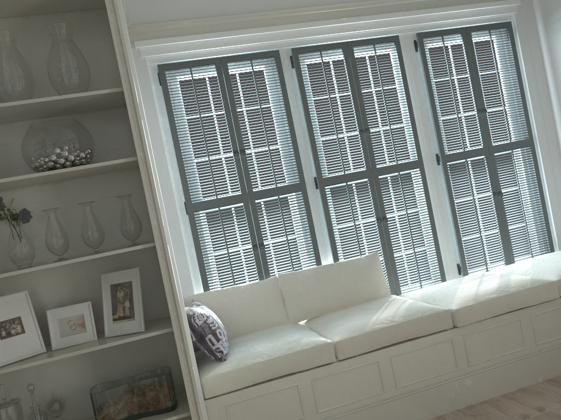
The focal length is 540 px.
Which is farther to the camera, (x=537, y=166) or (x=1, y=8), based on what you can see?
(x=537, y=166)

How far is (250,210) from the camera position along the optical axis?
3.81 m

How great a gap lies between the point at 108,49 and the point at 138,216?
0.90 m

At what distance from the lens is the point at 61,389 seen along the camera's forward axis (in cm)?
272

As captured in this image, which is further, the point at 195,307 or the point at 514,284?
the point at 514,284

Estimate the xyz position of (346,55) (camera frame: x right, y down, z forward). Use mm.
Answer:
(485, -1144, 4003)

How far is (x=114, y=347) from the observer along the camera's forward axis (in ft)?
9.15

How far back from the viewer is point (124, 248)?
8.20 feet

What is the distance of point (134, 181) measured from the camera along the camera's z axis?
284 centimetres

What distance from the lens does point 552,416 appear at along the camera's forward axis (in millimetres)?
2949

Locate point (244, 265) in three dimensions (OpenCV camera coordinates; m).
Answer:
(-0.26, 0.40, 3.88)

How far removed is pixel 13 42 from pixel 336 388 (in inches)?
97.3

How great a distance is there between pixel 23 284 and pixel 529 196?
3.70m

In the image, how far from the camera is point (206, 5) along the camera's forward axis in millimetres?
3793

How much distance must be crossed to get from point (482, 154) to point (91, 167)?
3036mm

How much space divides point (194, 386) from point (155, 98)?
205 centimetres

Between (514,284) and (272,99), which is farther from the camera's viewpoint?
(272,99)

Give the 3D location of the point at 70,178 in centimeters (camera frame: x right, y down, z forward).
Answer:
(-104, -16, 271)

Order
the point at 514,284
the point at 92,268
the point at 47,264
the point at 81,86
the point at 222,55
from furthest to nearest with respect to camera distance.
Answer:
the point at 222,55 → the point at 514,284 → the point at 92,268 → the point at 81,86 → the point at 47,264

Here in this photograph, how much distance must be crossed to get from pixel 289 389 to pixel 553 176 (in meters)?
2.91

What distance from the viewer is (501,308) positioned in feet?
11.0

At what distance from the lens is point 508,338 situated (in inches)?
134

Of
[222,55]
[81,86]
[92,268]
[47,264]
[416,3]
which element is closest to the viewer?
[47,264]
